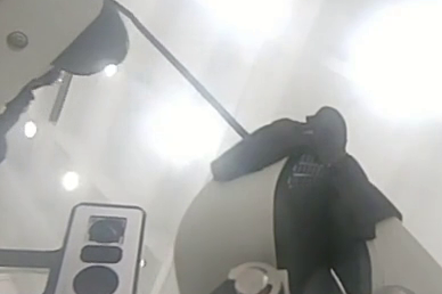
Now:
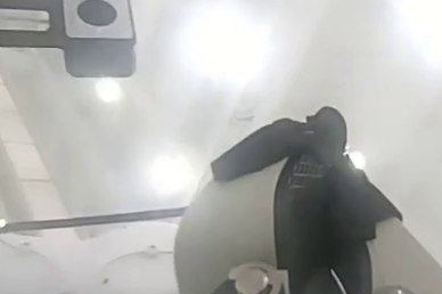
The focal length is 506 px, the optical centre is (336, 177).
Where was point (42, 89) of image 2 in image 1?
[3, 186]
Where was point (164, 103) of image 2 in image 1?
[128, 187]
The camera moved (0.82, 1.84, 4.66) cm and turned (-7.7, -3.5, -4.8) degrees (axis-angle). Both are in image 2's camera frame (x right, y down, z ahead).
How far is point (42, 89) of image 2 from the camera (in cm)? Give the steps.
Match in image 1: (3, 186)
Lens distortion: small
With the camera's turn undone = (3, 186) rotated by (7.7, 3.5, 4.8) degrees = (46, 93)
Disparity in x = 46 - 42 = 4 px, too small to triangulate
Depth by eye ~ 575.1 cm
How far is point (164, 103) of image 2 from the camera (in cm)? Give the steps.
Match in image 1: (128, 187)
Lens distortion: small
With the camera's turn undone = (128, 187) rotated by (7.7, 3.5, 4.8) degrees = (164, 103)
Disparity in x = 164 - 164 = 0 px, too small to triangulate
Depth by eye ~ 520.6 cm
